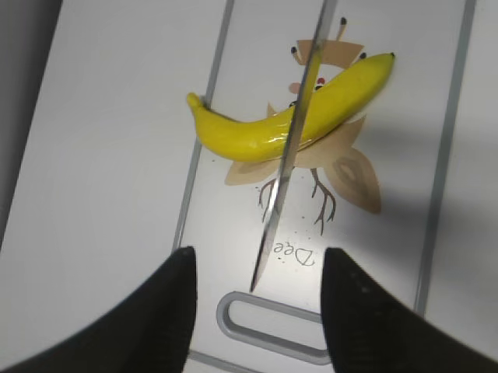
**In the left-right direction, how far is the glossy yellow plastic banana near x=243, y=141 from the fingers (centimetres)? Format: JSON Use signs: + is right.**
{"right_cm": -1.0}

**How far does the arm still need to advance before the fingertips are even with the glossy yellow plastic banana near x=243, y=141 (centimetres)? Format: JSON**
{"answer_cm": 21.0}

